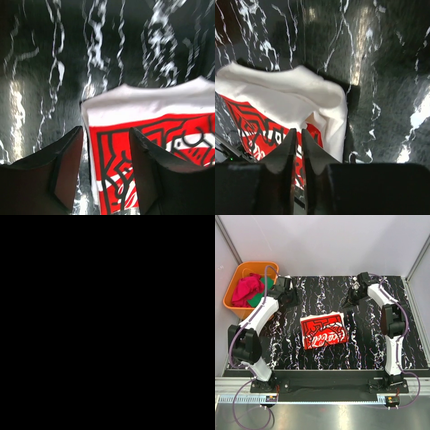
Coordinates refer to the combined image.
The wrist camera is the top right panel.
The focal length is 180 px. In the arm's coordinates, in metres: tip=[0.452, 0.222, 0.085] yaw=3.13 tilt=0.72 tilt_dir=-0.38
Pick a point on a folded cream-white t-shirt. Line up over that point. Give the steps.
Folded cream-white t-shirt: pixel (290, 95)
Spot straight below the gripper: (332, 102)
Offset right in the picture ≈ -0.057 m
Offset up in the picture ≈ -0.012 m, after correcting for the viewing angle (in raw pixels, the point is above the landing spot)
Picture right, in the arm's axes = (cos(yaw), sin(yaw)) = (cos(3.13), sin(3.13)) = (-1.000, 0.012)
Picture up, in the arm's axes = (-sin(yaw), cos(yaw)) = (-0.012, -1.000)
Move = offset right · picture right + offset up · picture up = -0.057 · (-1.000, 0.012) + (-0.012) · (-0.012, -1.000) = (0.057, 0.011) m
New position = tip + move = (0.452, 0.222) + (0.057, 0.011) = (0.509, 0.233) m
Length of the move = √(0.057² + 0.011²) = 0.058 m
Lined up before the move (within 0.02 m)? 0.058 ≥ 0.02, so no
